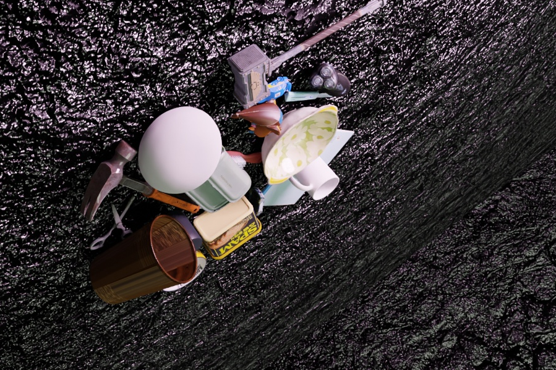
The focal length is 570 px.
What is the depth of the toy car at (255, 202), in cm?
130.9
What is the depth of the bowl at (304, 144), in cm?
117.0
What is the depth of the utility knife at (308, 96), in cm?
113.3
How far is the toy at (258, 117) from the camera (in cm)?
106.1
